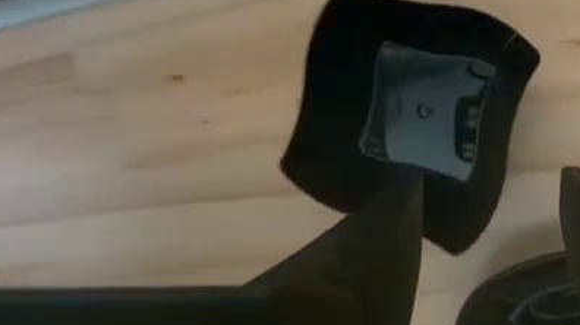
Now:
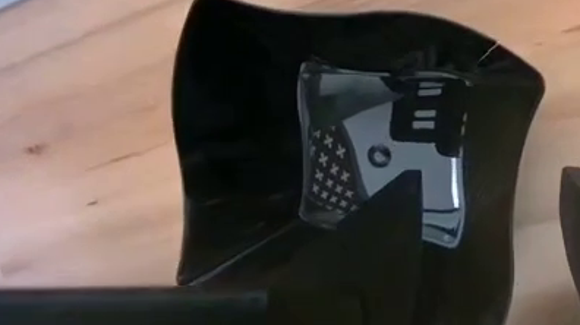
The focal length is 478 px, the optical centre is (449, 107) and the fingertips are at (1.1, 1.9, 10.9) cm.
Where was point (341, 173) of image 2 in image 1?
[394, 121]
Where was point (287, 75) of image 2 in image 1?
[374, 48]
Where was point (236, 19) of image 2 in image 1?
[359, 0]
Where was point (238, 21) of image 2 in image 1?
[360, 1]
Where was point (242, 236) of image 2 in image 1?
[322, 154]
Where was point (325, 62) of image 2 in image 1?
[403, 42]
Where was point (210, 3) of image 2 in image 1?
out of view
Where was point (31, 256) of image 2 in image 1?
[149, 157]
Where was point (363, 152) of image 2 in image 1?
[414, 108]
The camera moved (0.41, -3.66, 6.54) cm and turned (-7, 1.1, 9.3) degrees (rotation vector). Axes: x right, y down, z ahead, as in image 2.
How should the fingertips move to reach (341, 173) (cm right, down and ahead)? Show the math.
In image 1: (394, 121)
Lens distortion: small
With the camera's turn undone = (394, 121) rotated by (7, -1.1, -9.3) degrees = (383, 72)
Shift in y = 72 - 173 = -101 px
Pixels from centre = 72 - 107 = -35 px
Depth = (focal length · move down - pixels from centre · move ahead) / shift = (478 · (-3.66) - (-35) · 6.54) / (-101) = (-1749.48 - (-228.9)) / (-101) = -1520.58 / (-101) = 15.1 cm
Right of the camera = (x - centre x) · depth / focal length = (341 - 449) · 15.1 / 478 = -3.4 cm
Down from the camera = (y - centre y) · depth / focal length = (173 - 107) · 15.1 / 478 = 2.1 cm
From the fingertips = (right, down, depth) - fingertips = (-3.4, 2.1, 15.1) - (1.1, 1.9, 10.9) = (-4.5, 0.2, 4.2) cm
Between the fingers? no
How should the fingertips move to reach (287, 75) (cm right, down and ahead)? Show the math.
In image 1: (374, 48)
Lens distortion: small
With the camera's turn undone = (374, 48) rotated by (7, -1.1, -9.3) degrees = (349, 2)
Shift in y = 2 - 75 = -73 px
Pixels from centre = 2 - 107 = -105 px
Depth = (focal length · move down - pixels from centre · move ahead) / shift = (478 · (-3.66) - (-105) · 6.54) / (-73) = (-1749.48 - (-686.7)) / (-73) = -1062.78 / (-73) = 14.6 cm
Right of the camera = (x - centre x) · depth / focal length = (287 - 449) · 14.6 / 478 = -4.9 cm
Down from the camera = (y - centre y) · depth / focal length = (75 - 107) · 14.6 / 478 = -1.0 cm
From the fingertips = (right, down, depth) - fingertips = (-4.9, -1.0, 14.6) - (1.1, 1.9, 10.9) = (-6.0, -2.9, 3.7) cm
Between the fingers? no
